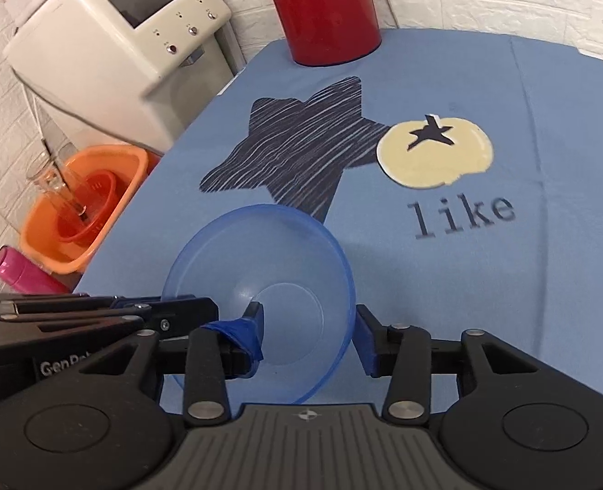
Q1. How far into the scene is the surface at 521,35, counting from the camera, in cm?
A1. 35.3

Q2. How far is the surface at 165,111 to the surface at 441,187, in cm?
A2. 45.6

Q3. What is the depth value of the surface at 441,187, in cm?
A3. 25.3

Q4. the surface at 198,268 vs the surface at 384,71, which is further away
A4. surface at 384,71

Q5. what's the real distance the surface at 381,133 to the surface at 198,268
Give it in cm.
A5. 22.3

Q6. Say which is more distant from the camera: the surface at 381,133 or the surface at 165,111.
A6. surface at 165,111

